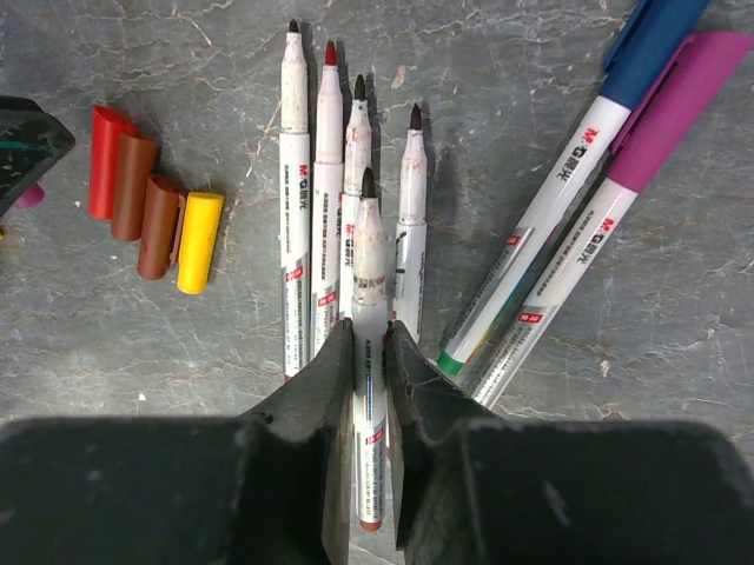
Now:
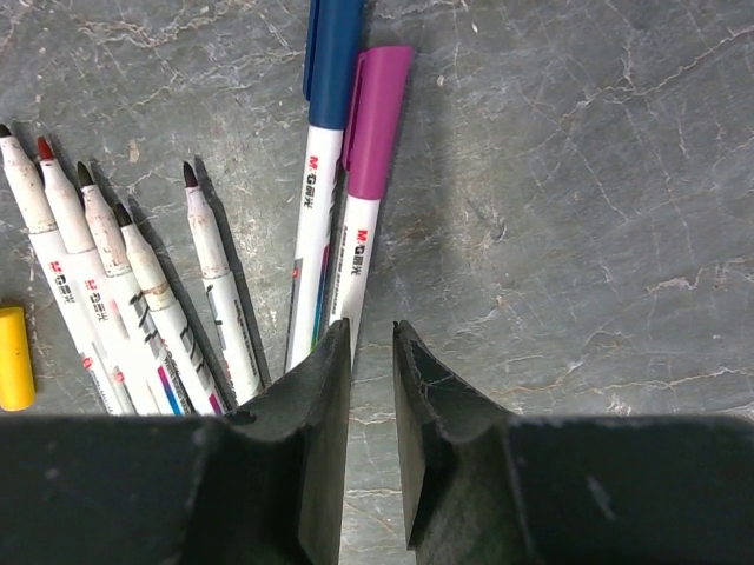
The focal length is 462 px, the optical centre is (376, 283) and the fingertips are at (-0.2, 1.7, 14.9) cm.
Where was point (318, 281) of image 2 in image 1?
[533, 258]
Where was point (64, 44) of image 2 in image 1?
out of view
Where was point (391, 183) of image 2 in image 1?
[652, 180]
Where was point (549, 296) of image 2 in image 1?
out of view
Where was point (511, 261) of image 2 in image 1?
[743, 298]
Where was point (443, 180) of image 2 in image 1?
[708, 193]
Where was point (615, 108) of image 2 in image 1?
out of view
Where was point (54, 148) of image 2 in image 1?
[339, 56]
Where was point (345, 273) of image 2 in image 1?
[571, 258]
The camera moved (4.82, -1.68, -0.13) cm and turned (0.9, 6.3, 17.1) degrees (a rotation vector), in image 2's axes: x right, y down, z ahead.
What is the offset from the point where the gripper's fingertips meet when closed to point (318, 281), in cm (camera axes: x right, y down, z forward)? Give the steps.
In image 1: (533, 258)
Lens distortion: small
With the camera's turn undone = (533, 258) rotated by (-0.9, -6.3, -17.1) degrees = (466, 230)
Shift in x = 466 - 318 = 148 px
Pixels from centre = 466 - 376 = 90 px
Depth = (focal length * move right - pixels from centre * move ahead) / shift = (462 * 4.82 - 90 * (-0.13)) / 148 = (2226.84 - (-11.7)) / 148 = 2238.54 / 148 = 15.1 cm
Right of the camera = (x - centre x) * depth / focal length = (318 - 376) * 15.1 / 462 = -1.9 cm
Down from the camera = (y - centre y) * depth / focal length = (281 - 283) * 15.1 / 462 = -0.1 cm
From the fingertips = (right, down, depth) - fingertips = (-1.9, -0.1, 15.1) - (-0.2, 1.7, 14.9) = (-1.7, -1.8, 0.2) cm
Between the fingers? maybe
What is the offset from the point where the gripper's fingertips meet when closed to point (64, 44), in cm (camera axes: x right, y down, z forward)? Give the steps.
In image 1: out of view, so can't triangulate
Depth: about 13.0 cm
Right of the camera: about -8.9 cm
Down from the camera: about -6.9 cm
From the fingertips = (right, down, depth) - fingertips = (-8.9, -6.9, 13.0) - (-0.2, 1.7, 14.9) = (-8.7, -8.6, -1.9) cm
Between the fingers? no
